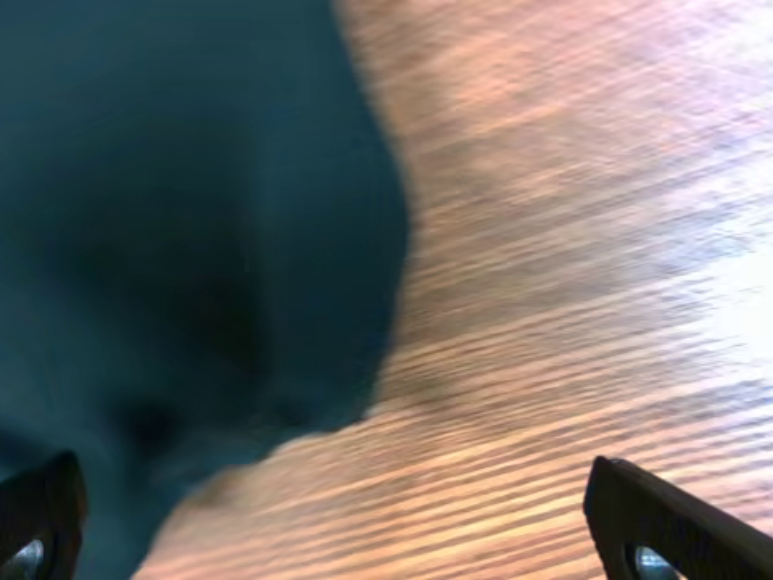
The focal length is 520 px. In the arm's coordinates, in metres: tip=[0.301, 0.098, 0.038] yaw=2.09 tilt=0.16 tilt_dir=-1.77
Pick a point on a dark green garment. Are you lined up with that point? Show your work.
Dark green garment: at (121, 218)
Going straight down, the gripper lands at: (367, 372)
Error right in the image ≈ -0.058 m
Error up in the image ≈ 0.040 m
Image right, in the arm's axes = (cos(yaw), sin(yaw)) = (cos(2.09), sin(2.09)) = (-0.496, 0.868)
Image up, in the arm's axes = (-sin(yaw), cos(yaw)) = (-0.868, -0.496)
Move = error right · image right + error up · image up = -0.058 · (-0.496, 0.868) + 0.040 · (-0.868, -0.496) = (-0.006, -0.070) m
New position = tip + move = (0.301, 0.098) + (-0.006, -0.070) = (0.295, 0.028) m
Distance to move = √((-0.006)² + (-0.070)²) = 0.070 m
Lined up (within 0.02 m)? 0.070 ≥ 0.02, so no
